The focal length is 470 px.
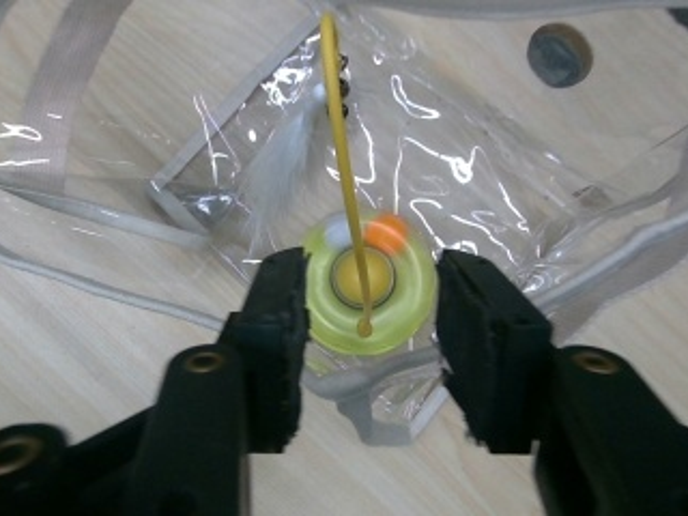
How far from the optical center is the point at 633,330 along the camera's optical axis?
33.4 centimetres

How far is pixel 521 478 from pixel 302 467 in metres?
0.149

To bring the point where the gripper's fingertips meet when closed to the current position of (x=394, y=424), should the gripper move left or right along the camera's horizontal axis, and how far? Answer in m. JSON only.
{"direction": "right", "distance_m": 0.028}

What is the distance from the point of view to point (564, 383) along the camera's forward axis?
65mm

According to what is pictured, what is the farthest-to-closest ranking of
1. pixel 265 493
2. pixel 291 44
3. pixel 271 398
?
pixel 291 44 > pixel 265 493 > pixel 271 398

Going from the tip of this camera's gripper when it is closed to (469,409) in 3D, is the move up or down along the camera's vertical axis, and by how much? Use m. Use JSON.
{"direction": "down", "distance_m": 0.021}

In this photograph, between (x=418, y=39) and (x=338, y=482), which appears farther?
(x=418, y=39)

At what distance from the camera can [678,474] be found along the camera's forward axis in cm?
5.0

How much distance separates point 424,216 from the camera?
32.9 cm

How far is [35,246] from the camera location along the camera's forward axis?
0.310 metres

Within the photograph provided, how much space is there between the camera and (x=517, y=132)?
34.0 centimetres

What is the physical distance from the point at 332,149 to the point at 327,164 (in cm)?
1.1

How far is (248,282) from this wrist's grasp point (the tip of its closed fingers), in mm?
216

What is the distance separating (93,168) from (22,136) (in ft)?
0.264

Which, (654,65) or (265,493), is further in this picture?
(654,65)

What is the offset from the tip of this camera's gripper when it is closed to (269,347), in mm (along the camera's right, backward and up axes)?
(-18, 36, -8)

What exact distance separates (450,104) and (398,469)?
0.257 m

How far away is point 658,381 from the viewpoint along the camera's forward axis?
1.092ft

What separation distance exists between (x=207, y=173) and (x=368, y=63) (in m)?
0.139

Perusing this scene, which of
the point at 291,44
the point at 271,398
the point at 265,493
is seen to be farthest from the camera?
the point at 291,44

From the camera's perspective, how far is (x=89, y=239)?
0.312 m

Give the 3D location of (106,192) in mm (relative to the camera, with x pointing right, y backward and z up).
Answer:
(-163, -314, 45)

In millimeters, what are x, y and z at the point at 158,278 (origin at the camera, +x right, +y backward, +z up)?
(-126, -314, -14)

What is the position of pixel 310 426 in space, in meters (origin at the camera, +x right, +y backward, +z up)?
(-0.022, -0.312, -0.113)

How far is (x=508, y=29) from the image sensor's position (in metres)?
0.349

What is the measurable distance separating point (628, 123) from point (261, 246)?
0.933ft

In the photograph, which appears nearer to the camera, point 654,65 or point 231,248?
point 231,248
